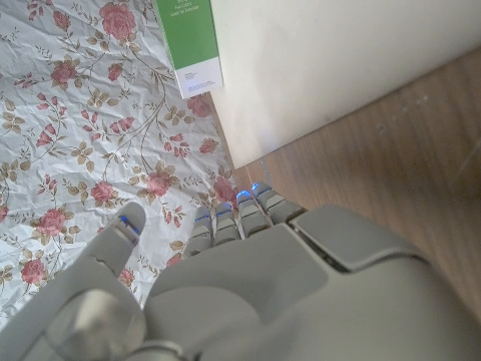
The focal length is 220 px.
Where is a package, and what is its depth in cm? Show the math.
Location: (185, 19)
Edge pixels: (167, 50), (216, 42)
Size in pixels = sqrt((216 - 167)**2 + (50 - 42)**2) = 50 px
Real size ~ 6.1 cm
Depth = focal length * real size / size in pixels = 220 * 6.1 / 50 = 26.8 cm
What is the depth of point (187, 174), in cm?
53.4
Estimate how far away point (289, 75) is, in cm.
16.0
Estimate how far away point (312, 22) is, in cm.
12.1
